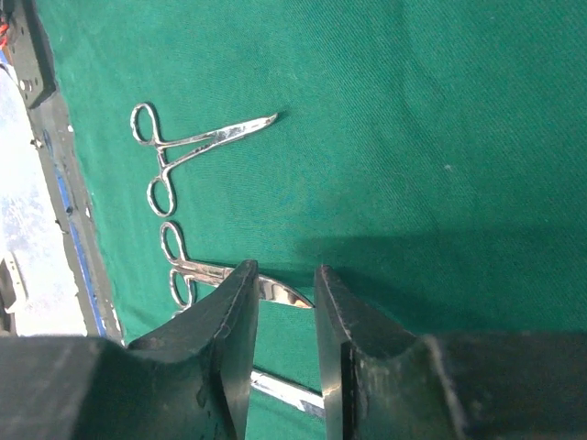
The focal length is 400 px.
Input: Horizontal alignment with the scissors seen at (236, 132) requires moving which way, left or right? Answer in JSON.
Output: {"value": "left"}
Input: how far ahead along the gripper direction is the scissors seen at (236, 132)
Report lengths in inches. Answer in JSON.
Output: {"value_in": 2.1}
